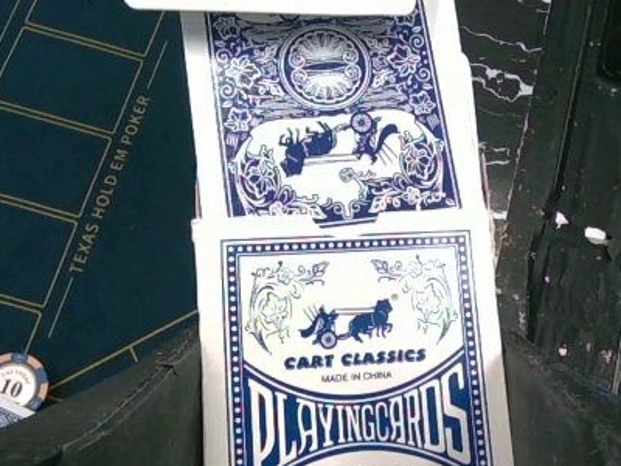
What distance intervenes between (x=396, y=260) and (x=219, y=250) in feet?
0.125

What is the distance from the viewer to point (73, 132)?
0.438 m

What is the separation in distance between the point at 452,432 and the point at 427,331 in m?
0.047

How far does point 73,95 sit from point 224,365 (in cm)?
37.2

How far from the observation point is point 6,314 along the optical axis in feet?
1.321

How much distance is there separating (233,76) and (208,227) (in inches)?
1.41

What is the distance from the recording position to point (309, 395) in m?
0.099

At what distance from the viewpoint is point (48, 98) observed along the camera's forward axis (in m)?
0.444

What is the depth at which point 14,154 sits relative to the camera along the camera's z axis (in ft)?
1.419

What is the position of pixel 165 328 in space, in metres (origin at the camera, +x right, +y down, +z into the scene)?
(-0.093, 0.062, 0.402)

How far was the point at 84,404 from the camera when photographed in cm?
9.6

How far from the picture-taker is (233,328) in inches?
5.04

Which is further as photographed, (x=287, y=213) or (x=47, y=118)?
(x=47, y=118)

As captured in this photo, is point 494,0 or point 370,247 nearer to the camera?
point 370,247

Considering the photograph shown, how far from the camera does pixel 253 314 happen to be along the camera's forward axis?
0.423 feet

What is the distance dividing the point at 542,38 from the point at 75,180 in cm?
36.7

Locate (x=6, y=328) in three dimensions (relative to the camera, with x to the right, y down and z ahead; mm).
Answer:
(-192, 61, 400)

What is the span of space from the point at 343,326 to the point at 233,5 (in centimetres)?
7.5

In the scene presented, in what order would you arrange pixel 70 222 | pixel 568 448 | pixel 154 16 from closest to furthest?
pixel 568 448 → pixel 70 222 → pixel 154 16

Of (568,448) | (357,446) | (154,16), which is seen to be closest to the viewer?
(568,448)

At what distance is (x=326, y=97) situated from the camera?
0.466ft

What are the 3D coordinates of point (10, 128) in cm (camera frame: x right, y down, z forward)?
(-20.4, -7.1, 43.8)

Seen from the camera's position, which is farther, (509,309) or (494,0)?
(494,0)
